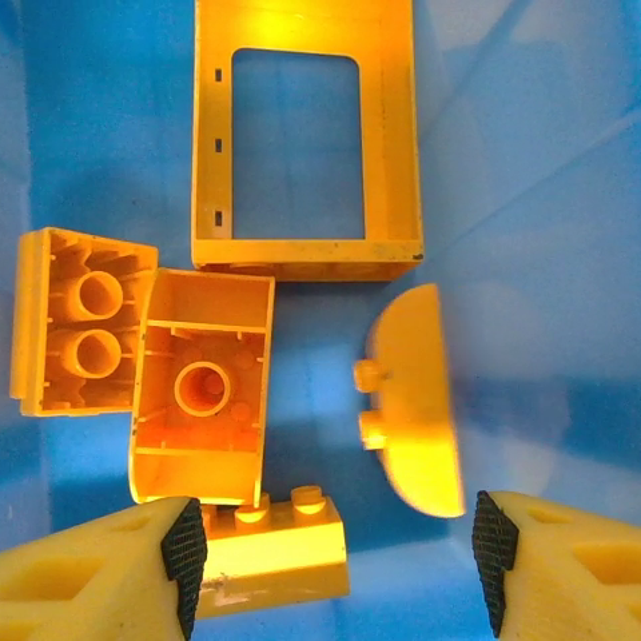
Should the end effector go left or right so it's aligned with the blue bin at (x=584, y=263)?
Right.
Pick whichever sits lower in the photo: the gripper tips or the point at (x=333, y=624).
The point at (x=333, y=624).
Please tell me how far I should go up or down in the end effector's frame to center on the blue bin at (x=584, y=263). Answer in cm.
Up by 4.0 cm.
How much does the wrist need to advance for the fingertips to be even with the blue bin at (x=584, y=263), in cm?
2.2 cm.
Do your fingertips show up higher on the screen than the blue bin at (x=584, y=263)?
No.
